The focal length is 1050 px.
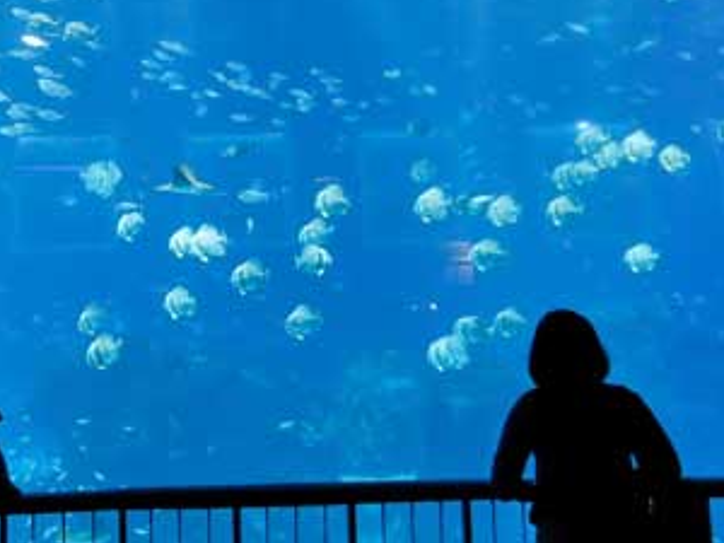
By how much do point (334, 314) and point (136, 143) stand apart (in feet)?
46.3

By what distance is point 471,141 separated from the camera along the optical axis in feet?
188

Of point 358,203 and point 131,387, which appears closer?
point 131,387

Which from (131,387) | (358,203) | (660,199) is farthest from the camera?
(660,199)

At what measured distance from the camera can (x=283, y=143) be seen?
177 feet

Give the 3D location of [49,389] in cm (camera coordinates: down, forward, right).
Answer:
(505, 4312, -1324)

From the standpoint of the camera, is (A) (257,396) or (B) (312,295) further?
(B) (312,295)

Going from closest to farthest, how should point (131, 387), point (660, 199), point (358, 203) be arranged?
point (131, 387) → point (358, 203) → point (660, 199)

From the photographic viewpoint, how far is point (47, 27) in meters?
55.3

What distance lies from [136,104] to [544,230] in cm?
2457

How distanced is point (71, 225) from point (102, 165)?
102 feet

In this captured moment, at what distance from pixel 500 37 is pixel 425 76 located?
14.5 feet

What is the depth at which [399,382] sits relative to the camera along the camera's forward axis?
43644 millimetres

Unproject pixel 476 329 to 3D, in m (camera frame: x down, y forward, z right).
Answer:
(1.92, 36.11, 3.69)

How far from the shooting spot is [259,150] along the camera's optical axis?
51.9 meters

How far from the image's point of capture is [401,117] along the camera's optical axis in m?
58.5

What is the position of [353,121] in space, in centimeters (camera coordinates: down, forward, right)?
(-793, 5609, -55)

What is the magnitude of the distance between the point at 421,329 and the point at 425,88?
13.7m

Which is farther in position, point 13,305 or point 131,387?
point 13,305

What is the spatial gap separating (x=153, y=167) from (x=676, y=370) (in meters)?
27.1

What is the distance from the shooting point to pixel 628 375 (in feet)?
163

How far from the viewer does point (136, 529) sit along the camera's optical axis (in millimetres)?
28629

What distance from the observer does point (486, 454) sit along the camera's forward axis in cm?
4468
